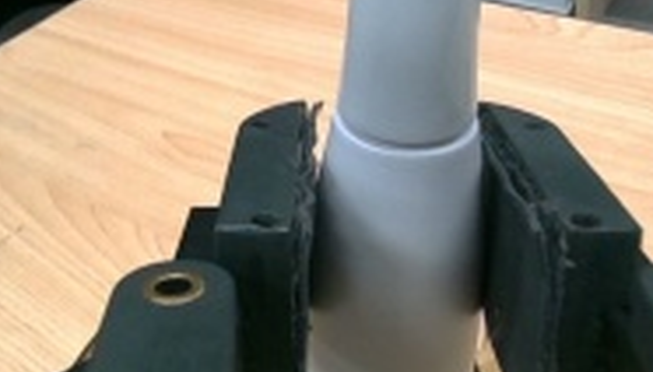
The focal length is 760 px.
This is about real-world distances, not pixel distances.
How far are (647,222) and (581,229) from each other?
240 mm

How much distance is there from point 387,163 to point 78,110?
337 millimetres

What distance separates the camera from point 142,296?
7.0cm

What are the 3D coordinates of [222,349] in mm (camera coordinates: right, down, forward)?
(-8, 13, 64)

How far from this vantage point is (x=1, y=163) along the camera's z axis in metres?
0.364

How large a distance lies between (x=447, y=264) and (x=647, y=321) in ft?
0.087

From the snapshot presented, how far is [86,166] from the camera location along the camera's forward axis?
355 millimetres

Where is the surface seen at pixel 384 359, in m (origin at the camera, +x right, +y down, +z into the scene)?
(0.007, 0.021, 0.096)

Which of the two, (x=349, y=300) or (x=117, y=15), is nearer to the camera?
(x=349, y=300)

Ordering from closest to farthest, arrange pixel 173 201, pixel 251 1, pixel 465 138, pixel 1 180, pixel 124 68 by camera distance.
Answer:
pixel 465 138 < pixel 173 201 < pixel 1 180 < pixel 124 68 < pixel 251 1

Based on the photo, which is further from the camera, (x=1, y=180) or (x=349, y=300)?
(x=1, y=180)

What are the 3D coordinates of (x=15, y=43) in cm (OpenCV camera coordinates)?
(-18.8, -8.7, 45.5)

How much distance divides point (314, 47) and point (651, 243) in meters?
0.206

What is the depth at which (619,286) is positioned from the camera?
0.076m

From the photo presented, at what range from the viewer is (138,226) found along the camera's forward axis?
320 mm

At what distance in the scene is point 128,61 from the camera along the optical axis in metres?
0.424

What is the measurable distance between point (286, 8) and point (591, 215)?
395 millimetres

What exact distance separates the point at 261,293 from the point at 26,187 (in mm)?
300

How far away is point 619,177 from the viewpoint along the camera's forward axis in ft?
1.025

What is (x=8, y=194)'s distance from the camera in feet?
1.132

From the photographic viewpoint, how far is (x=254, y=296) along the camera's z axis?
0.078 meters

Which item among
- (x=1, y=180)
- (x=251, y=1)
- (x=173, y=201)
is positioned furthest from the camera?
(x=251, y=1)
